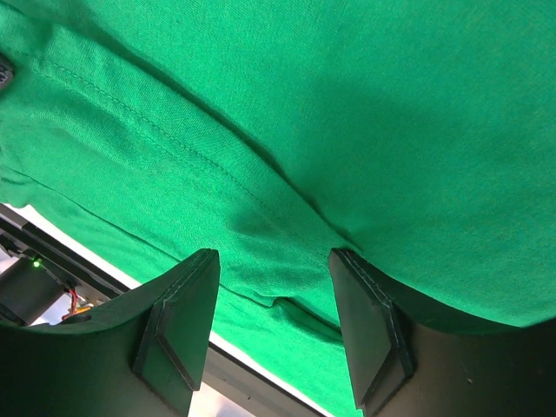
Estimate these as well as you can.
How deep is the green t-shirt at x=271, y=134 relative to the fingertips, in the gripper's pointing direction?
a. 1.8 cm
b. 3.7 cm
=> a.
